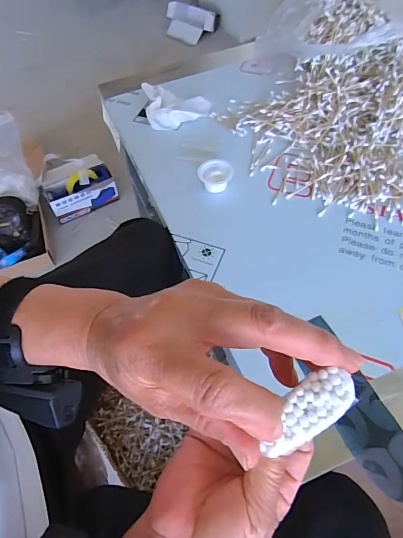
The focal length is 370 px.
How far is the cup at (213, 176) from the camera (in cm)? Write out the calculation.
Opposite edges: (197, 174), (233, 174)
Actual size ≈ 5.7 cm
Size in the image = 233 - 197 = 36 px
Distance from the camera = focal length * actual size / size in the image = 370 * 5.7 / 36 = 58.6 cm
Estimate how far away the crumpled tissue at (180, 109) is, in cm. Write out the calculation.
Opposite edges: (141, 87), (211, 106)
Actual size ≈ 13.9 cm
Size in the image = sqrt((211 - 141)^2 + (106 - 87)^2) = 73 px
Distance from the camera = focal length * actual size / size in the image = 370 * 13.9 / 73 = 70.5 cm
